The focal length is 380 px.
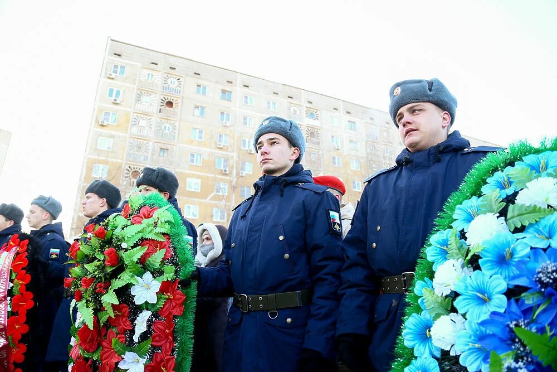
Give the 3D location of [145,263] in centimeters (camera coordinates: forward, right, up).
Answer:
(262, -92, -53)

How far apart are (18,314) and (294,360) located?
3457mm

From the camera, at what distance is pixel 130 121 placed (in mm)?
23078

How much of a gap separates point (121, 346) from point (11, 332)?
2513mm

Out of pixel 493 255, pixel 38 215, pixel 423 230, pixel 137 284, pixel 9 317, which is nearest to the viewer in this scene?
pixel 493 255

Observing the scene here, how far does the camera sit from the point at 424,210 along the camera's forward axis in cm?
206

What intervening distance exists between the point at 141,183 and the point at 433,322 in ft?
12.4

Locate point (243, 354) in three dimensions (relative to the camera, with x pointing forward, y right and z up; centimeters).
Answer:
(243, -22, -108)

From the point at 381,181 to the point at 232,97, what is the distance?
82.2 feet

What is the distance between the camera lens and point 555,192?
3.78 ft

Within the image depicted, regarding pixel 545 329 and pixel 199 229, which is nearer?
pixel 545 329

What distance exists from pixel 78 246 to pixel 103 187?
2501 mm

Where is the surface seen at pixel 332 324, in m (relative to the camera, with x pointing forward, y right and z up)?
(2.27, 0.32, -0.83)

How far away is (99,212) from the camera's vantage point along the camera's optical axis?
17.0ft

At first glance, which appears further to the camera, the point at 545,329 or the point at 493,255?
the point at 493,255

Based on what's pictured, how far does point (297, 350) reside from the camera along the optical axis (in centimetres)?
235

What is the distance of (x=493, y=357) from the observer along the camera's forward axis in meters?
0.98

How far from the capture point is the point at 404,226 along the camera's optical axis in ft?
6.86

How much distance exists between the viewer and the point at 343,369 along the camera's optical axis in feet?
10.6

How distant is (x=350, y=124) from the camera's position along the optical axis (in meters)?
29.3

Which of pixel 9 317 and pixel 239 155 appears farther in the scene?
pixel 239 155

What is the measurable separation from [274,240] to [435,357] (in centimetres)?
148

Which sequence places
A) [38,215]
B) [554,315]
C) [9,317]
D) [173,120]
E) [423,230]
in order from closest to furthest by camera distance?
[554,315], [423,230], [9,317], [38,215], [173,120]
